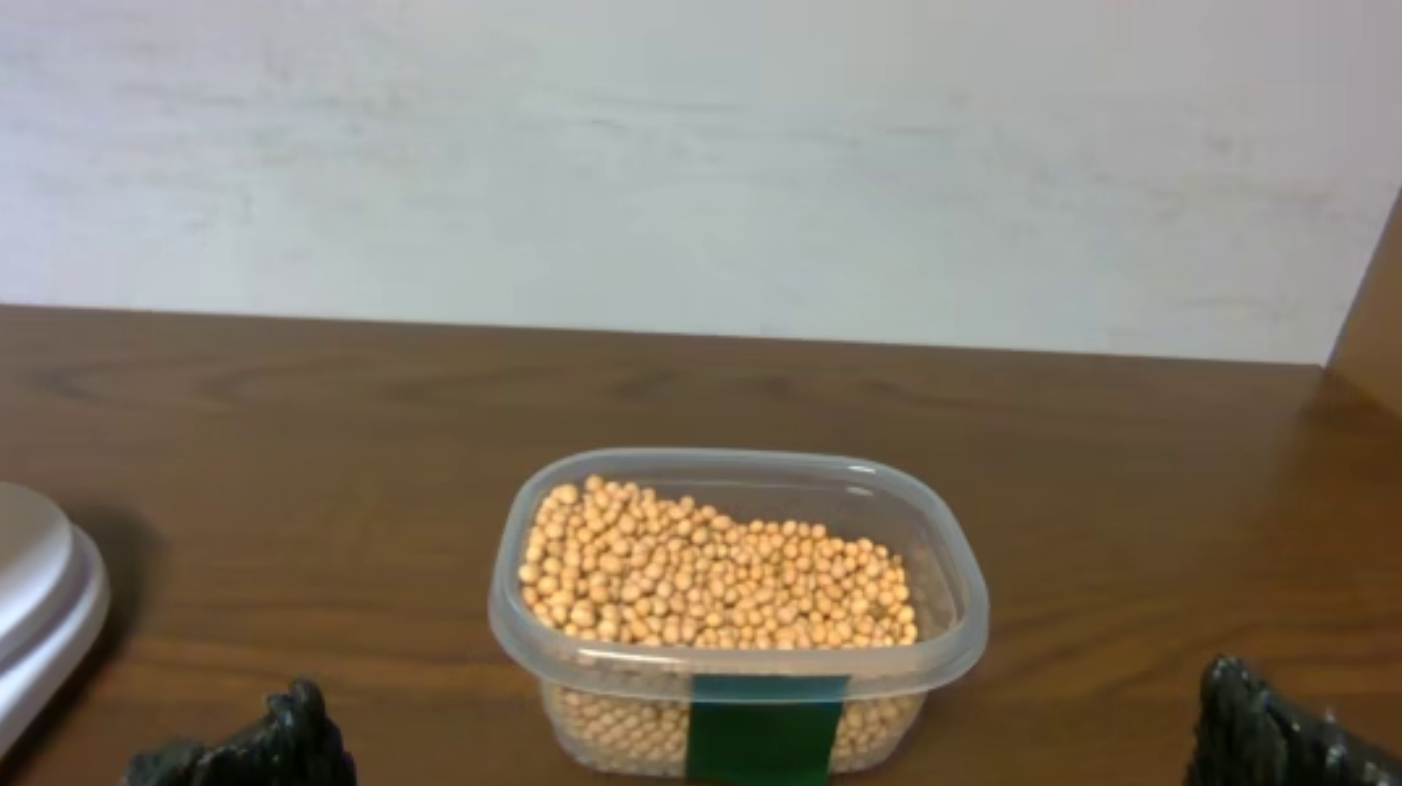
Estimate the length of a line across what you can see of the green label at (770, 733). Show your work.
Actual size ~ 4.5 cm
Edges: (689, 727), (833, 739)
Size in the image = sqrt((833 - 689)**2 + (739 - 727)**2) = 144 px
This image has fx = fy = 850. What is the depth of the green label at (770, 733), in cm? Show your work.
Depth = focal length * actual size / size in the image = 850 * 4.5 / 144 = 26.6 cm
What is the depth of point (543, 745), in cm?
29.5
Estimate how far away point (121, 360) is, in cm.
51.0
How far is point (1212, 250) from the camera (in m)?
0.626
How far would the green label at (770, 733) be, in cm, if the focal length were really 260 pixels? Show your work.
Depth = focal length * actual size / size in the image = 260 * 4.5 / 144 = 8.1 cm
